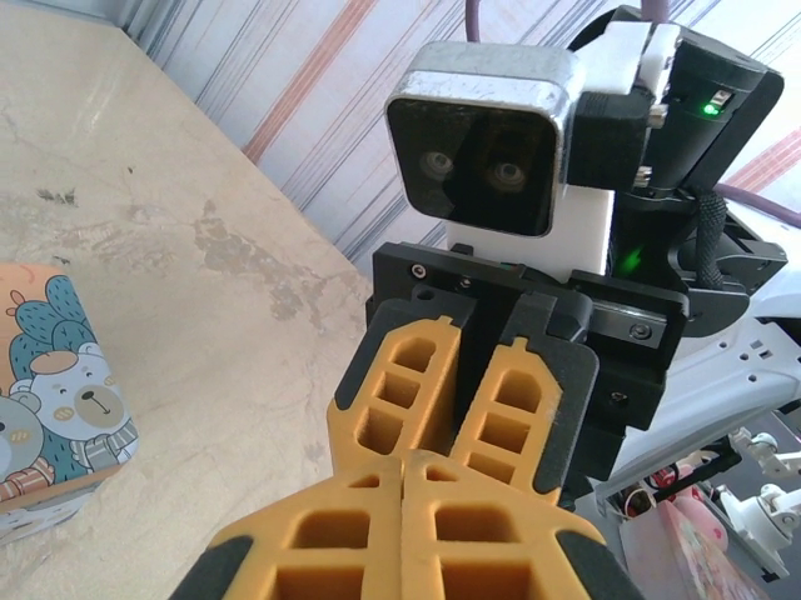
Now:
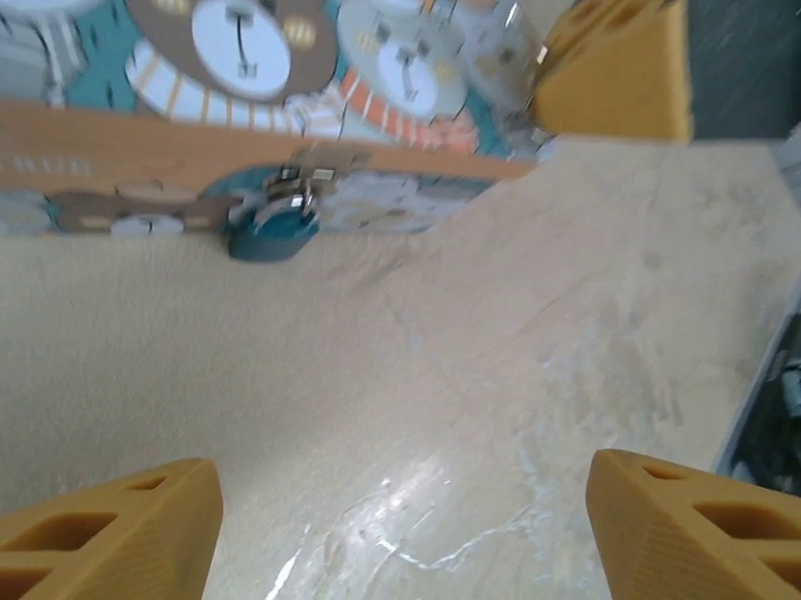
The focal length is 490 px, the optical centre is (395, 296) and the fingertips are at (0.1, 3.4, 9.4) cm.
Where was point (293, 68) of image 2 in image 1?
out of view
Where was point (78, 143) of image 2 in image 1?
out of view
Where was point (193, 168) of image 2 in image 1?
out of view
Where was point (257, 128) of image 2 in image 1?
out of view
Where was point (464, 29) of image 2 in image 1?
[41, 395]
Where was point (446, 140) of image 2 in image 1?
[21, 487]
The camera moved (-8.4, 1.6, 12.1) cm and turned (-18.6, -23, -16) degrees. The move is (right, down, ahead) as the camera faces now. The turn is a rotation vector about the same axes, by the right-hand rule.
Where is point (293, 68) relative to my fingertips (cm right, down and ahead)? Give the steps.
In image 1: out of view, so can't triangulate
Estimated depth ≈ 11.7 cm
Right of the camera = (x − centre x) × depth / focal length = (293 − 395) × 11.7 / 490 = -2.4 cm
Down from the camera = (y − centre y) × depth / focal length = (68 − 296) × 11.7 / 490 = -5.4 cm
From the fingertips = (right, down, depth) − fingertips = (-2.4, -5.4, 11.7) − (0.1, 3.4, 9.4) = (-2.5, -8.8, 2.3) cm
Between the fingers? no
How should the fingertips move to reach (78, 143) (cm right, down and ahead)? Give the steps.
In image 1: out of view, so can't triangulate
Estimated depth ≈ 9.9 cm
Right of the camera = (x − centre x) × depth / focal length = (78 − 395) × 9.9 / 490 = -6.4 cm
Down from the camera = (y − centre y) × depth / focal length = (143 − 296) × 9.9 / 490 = -3.1 cm
From the fingertips = (right, down, depth) − fingertips = (-6.4, -3.1, 9.9) − (0.1, 3.4, 9.4) = (-6.5, -6.5, 0.5) cm
Between the fingers? no
